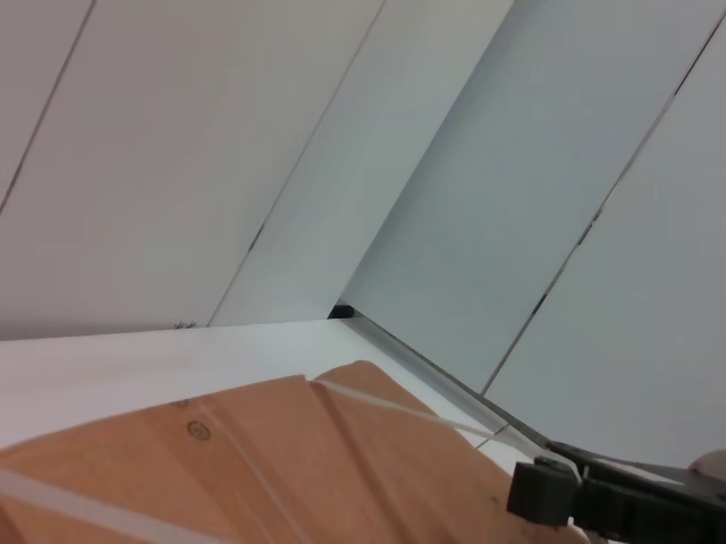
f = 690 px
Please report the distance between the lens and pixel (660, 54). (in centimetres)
113.5 cm
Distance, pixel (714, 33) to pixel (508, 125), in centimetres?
34.4 cm
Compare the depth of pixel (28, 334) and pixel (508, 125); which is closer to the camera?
pixel (28, 334)
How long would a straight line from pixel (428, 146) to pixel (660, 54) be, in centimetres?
40.7 cm
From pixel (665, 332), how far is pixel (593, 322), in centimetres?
11.0 cm
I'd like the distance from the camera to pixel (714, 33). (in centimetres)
110.7 cm
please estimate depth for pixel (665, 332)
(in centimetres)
113.1 cm
